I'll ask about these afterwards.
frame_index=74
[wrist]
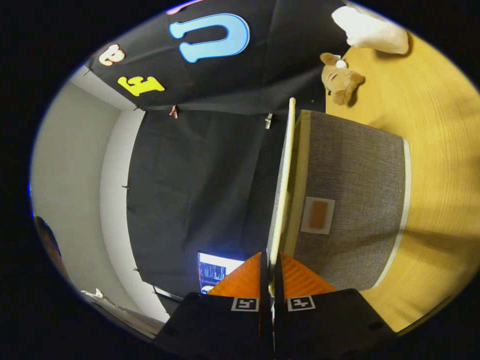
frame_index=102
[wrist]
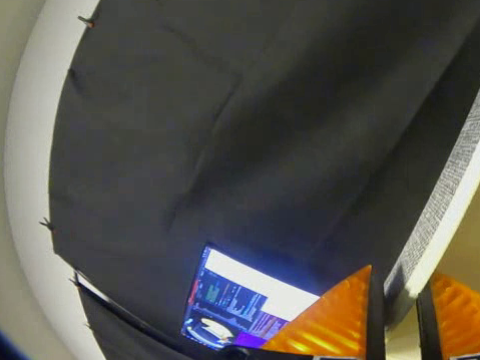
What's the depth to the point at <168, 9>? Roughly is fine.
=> The depth is 887 mm.
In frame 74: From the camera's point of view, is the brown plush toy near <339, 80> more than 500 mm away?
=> no
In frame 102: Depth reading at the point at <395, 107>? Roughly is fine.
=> I'd say 631 mm.
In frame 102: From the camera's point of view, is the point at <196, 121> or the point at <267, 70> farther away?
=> The point at <196, 121> lies farther out.
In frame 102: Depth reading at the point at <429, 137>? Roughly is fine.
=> I'd estimate 608 mm.
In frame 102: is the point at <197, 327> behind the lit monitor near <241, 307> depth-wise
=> yes
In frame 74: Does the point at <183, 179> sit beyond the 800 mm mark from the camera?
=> yes
